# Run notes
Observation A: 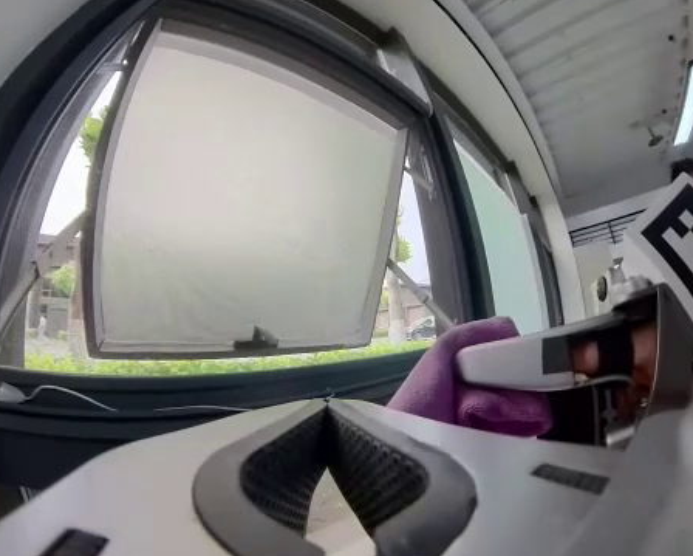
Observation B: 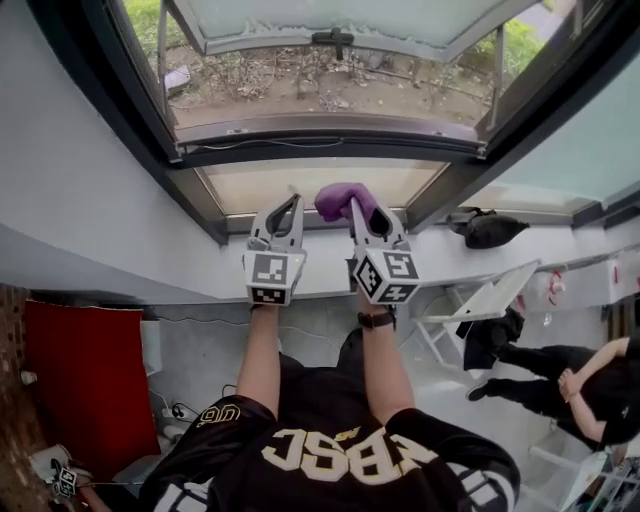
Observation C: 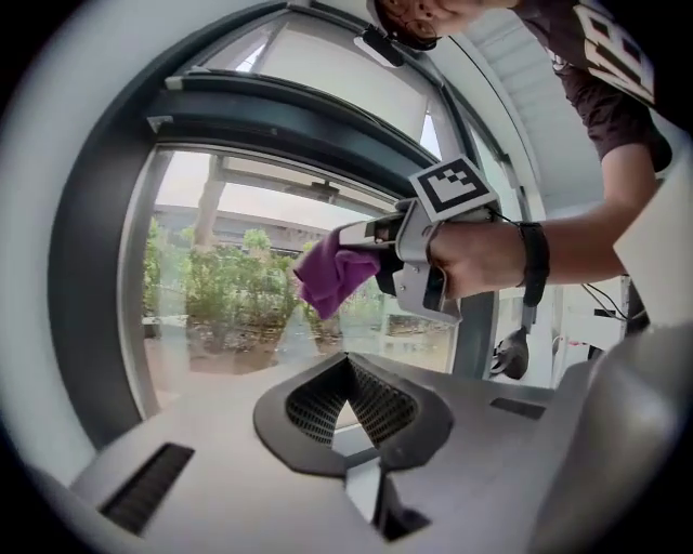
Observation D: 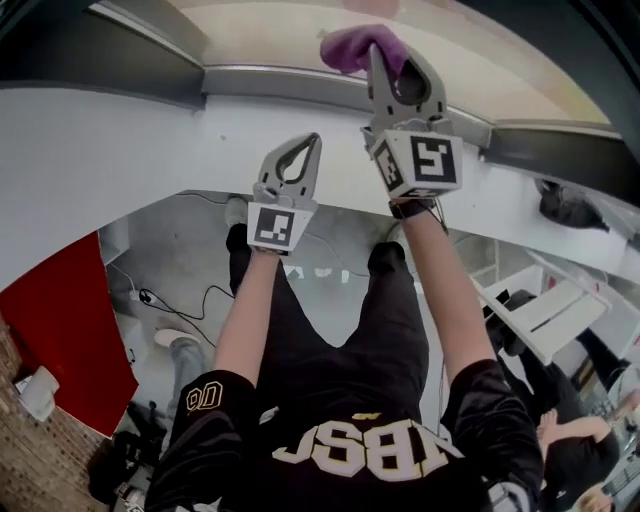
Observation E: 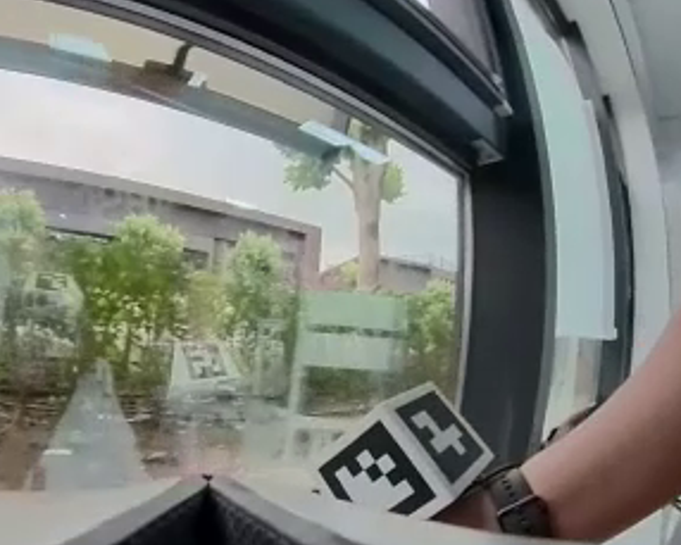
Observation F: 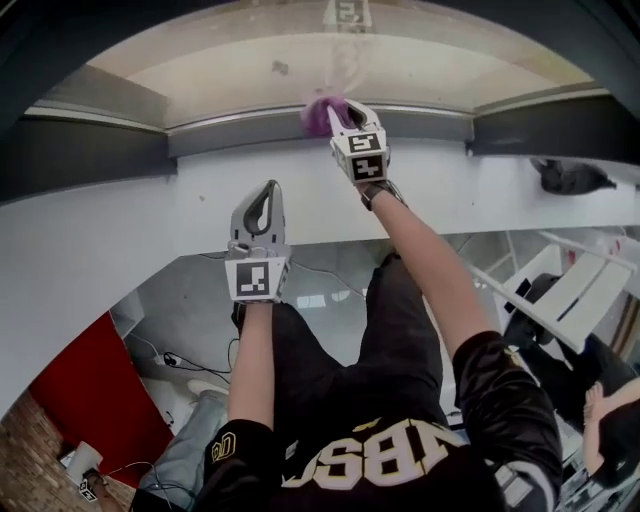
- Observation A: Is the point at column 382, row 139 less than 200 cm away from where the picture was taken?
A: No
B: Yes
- B
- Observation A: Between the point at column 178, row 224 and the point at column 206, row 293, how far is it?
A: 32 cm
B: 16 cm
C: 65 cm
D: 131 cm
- B
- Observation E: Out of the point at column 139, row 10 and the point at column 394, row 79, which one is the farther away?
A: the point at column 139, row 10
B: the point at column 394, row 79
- B
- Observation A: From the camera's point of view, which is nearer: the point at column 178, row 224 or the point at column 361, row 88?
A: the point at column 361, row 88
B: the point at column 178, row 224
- B
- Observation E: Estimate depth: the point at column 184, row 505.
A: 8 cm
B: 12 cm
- A
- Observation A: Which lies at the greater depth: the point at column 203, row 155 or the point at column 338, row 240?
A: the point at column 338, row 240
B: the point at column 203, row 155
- A
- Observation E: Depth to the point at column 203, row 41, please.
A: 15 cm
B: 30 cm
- B
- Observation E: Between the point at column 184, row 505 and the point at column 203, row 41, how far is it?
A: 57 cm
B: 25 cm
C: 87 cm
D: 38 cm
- D
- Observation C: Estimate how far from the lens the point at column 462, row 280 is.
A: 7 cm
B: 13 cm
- B
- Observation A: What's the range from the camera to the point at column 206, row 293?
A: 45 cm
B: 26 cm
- A
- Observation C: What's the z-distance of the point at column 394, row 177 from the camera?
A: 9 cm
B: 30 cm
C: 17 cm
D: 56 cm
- B
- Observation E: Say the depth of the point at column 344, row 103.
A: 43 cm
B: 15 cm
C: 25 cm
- A
